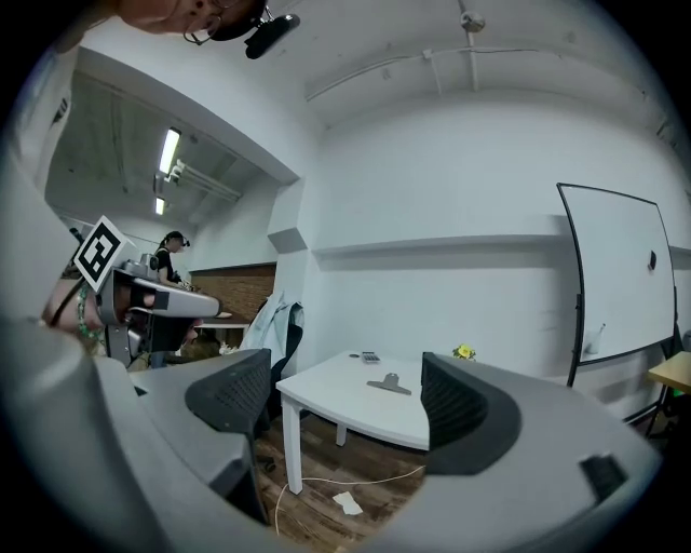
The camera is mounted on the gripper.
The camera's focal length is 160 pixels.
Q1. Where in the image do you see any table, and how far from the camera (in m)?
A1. [356, 405], 0.436 metres

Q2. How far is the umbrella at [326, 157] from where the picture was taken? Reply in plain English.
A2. I don't see the umbrella anywhere in the frame.

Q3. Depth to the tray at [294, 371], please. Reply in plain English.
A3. I don't see the tray anywhere in the frame.

